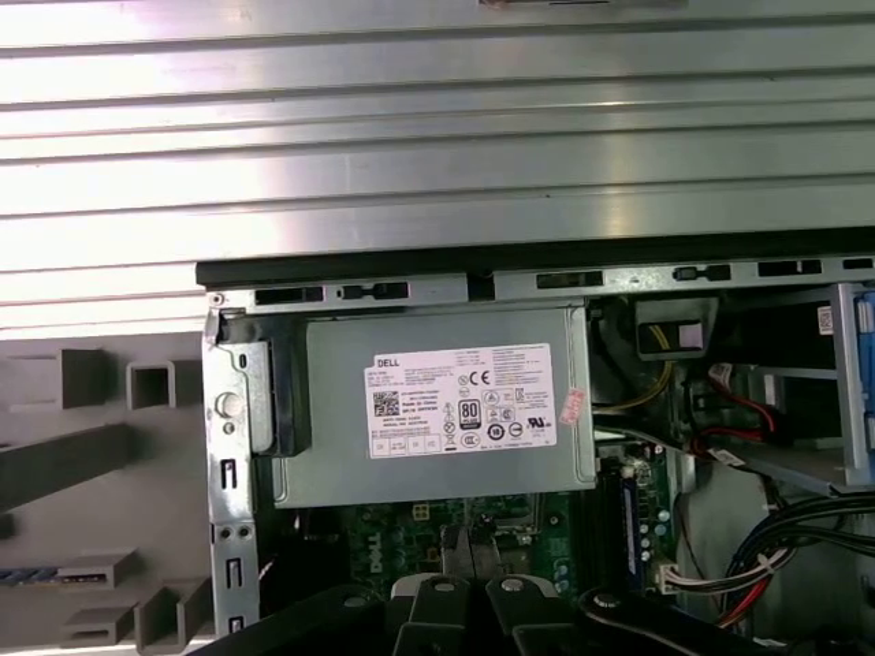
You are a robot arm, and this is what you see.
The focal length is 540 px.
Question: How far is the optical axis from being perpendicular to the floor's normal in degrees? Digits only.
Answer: 86

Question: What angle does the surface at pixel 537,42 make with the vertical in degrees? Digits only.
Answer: 90

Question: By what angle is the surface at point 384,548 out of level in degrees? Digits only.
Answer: 3

